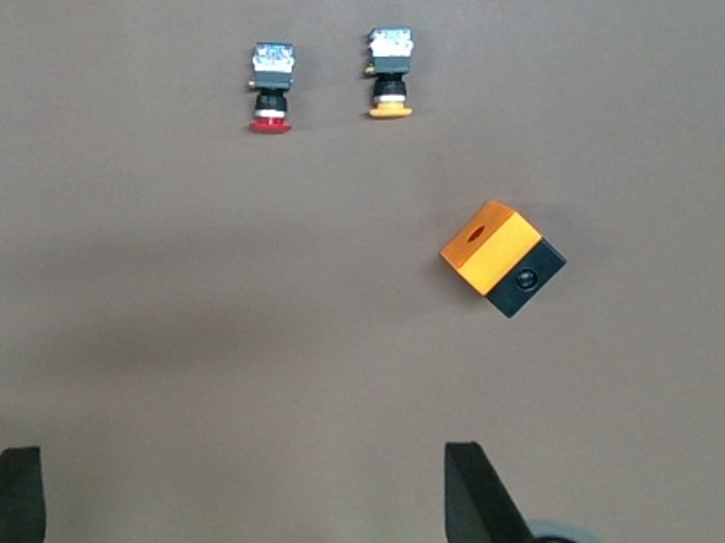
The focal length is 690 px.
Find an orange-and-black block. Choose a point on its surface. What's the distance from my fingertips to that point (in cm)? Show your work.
Where the fingertips would meet: pixel (243, 457), depth ≈ 16.4 cm
Orange-and-black block: pixel (499, 250), depth ≈ 58.5 cm
Forward = object depth − fingertip depth = 58.5 − 16.4 = 42.1 cm
Right of the fingertips ≈ 19.1 cm
Down from the fingertips ≈ -2.4 cm
Distance = √(forward² + right² + down²) = √(42.1² + 19.1² + (-2.4)²) = 46.3 cm
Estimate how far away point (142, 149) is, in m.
0.649
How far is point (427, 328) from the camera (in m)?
0.676
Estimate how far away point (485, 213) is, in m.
0.642
